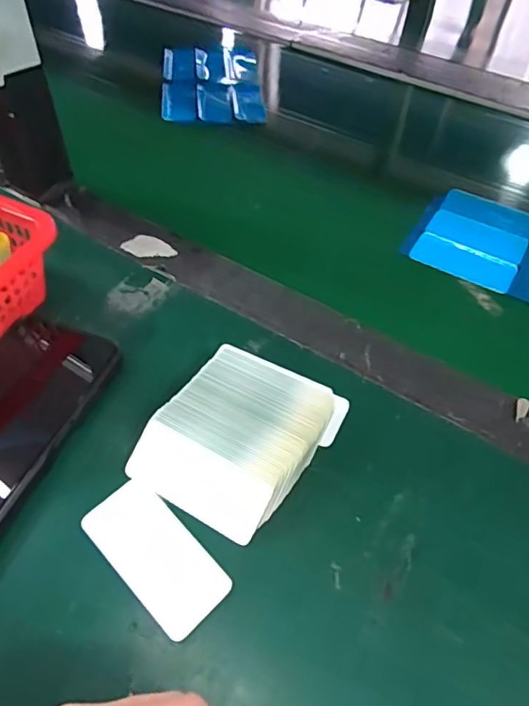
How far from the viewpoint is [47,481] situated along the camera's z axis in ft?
0.954

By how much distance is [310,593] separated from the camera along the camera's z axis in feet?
0.854

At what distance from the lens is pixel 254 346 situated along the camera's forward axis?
0.357m

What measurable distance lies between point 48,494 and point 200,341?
0.446ft

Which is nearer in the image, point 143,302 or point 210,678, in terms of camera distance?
point 210,678

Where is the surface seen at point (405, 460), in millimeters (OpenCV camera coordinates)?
(85, 65, 310)

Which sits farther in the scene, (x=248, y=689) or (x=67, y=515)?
(x=67, y=515)

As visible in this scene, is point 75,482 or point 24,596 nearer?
point 24,596

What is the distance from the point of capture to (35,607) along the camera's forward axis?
0.249m

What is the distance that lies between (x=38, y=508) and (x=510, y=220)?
1.469 feet

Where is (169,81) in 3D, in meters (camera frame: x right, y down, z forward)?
(-0.114, -0.327, 0.623)

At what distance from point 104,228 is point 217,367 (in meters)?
0.194

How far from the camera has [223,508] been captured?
273mm

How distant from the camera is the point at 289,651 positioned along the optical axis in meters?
0.247

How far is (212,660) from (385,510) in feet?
0.384

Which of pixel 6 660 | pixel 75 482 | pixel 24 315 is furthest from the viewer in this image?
pixel 24 315

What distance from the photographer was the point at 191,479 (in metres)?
0.280

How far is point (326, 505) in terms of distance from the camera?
288 millimetres

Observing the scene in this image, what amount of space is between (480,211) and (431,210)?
0.047m

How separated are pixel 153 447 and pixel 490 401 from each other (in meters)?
0.216

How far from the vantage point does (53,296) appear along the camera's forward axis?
0.377 m

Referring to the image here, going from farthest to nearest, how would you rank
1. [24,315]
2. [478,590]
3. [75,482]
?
[24,315] > [75,482] > [478,590]

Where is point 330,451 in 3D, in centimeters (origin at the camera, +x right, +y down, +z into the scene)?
(4.0, 5.9, 30.8)
